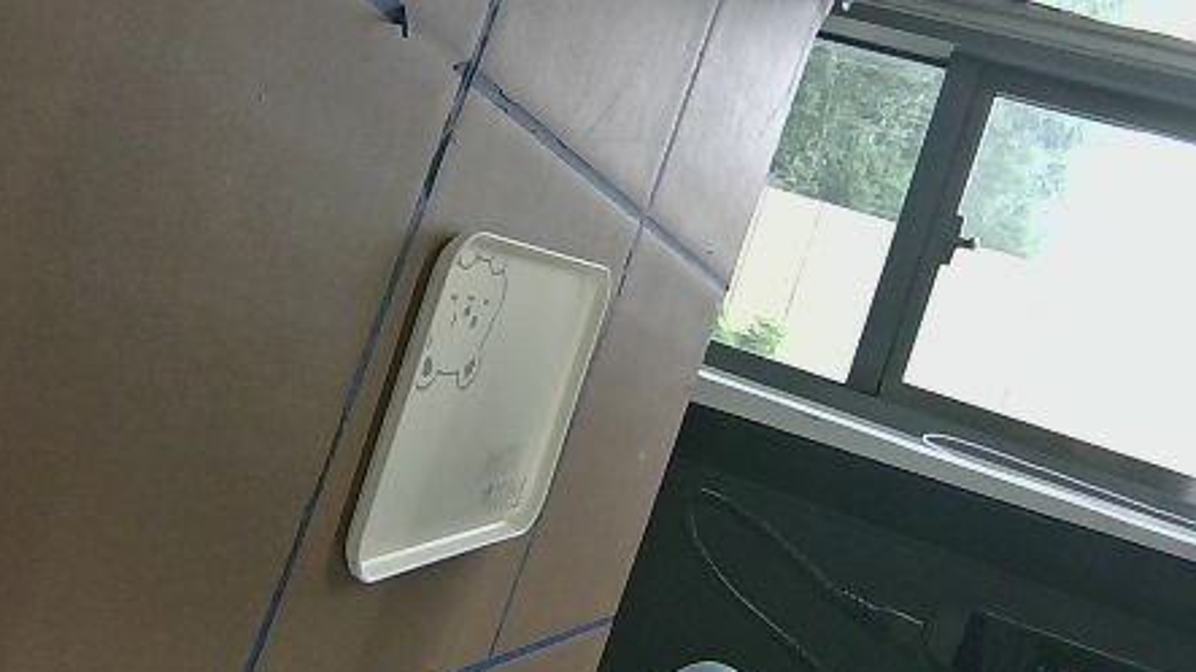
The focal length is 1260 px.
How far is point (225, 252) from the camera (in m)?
0.542
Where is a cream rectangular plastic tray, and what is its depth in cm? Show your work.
Position in the image: (495, 365)
Endpoints: (431, 562), (532, 245)
Size in the image = √((532 − 431)² + (562 − 245)²) = 333 px
Physical size ≈ 22.4 cm
Depth = focal length × physical size / size in the image = 1260 × 22.4 / 333 = 84.8 cm
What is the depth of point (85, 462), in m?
0.498
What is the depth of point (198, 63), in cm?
48.9
